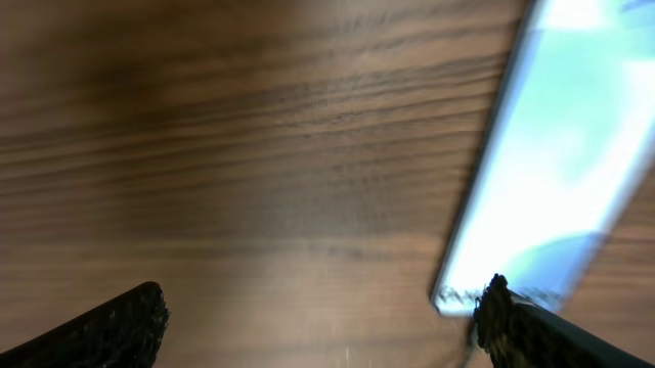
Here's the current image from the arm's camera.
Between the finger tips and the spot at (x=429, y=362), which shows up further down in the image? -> The spot at (x=429, y=362) is further down in the image.
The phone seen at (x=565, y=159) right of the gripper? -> yes
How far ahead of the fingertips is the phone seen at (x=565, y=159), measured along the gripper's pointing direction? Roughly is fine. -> The phone seen at (x=565, y=159) is 6 centimeters ahead.
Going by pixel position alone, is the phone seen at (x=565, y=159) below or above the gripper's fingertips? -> In the image, the phone seen at (x=565, y=159) is above the gripper's fingertips.
